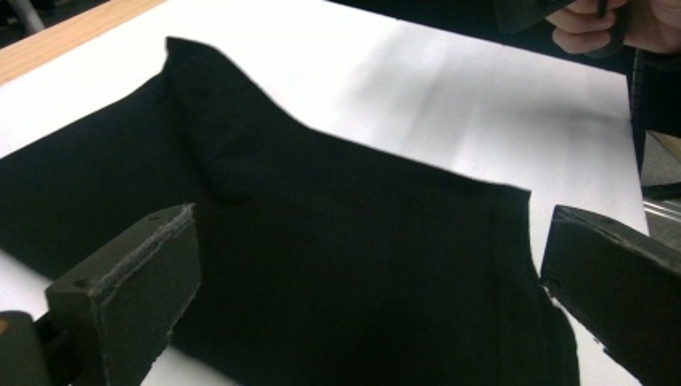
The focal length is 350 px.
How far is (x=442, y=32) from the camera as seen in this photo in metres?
0.394

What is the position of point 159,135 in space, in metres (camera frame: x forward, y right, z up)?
(0.256, -0.133, 0.042)

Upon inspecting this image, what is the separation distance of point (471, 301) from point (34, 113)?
34.2 cm

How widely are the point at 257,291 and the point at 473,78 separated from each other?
28.6 cm

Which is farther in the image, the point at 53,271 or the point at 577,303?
the point at 53,271

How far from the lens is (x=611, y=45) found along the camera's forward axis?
0.255 meters

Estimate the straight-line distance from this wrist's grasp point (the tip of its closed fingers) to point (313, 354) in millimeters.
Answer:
92

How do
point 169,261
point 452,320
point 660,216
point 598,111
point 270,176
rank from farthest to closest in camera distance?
point 660,216 > point 598,111 > point 270,176 > point 452,320 > point 169,261

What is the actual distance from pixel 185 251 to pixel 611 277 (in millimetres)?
91

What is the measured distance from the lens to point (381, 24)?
0.398m

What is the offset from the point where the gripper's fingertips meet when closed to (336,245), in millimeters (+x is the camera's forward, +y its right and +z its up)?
(95, -12, -24)

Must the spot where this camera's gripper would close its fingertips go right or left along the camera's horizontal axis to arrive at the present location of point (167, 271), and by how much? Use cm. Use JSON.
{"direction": "left", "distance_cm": 4.5}

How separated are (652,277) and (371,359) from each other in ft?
0.419

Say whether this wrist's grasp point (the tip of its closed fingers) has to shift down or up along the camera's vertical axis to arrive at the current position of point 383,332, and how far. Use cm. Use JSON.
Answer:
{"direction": "down", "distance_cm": 6.2}

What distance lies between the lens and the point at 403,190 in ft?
0.785

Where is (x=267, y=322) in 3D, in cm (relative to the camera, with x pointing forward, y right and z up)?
(17.8, -3.8, -6.6)

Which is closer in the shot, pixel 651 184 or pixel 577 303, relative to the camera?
pixel 577 303

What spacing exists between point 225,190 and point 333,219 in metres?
0.074

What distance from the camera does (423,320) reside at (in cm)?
17.9

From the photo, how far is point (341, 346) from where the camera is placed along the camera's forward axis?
17.0 centimetres

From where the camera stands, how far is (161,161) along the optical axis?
0.794 feet

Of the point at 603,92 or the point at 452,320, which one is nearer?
the point at 452,320

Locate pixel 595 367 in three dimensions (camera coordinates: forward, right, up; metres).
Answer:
(0.178, 0.131, -0.090)

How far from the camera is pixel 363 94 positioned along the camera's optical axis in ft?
1.032

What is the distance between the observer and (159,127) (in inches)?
10.23

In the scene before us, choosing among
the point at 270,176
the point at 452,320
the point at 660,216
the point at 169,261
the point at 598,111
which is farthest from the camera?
the point at 660,216

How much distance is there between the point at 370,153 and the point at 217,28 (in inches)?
9.39
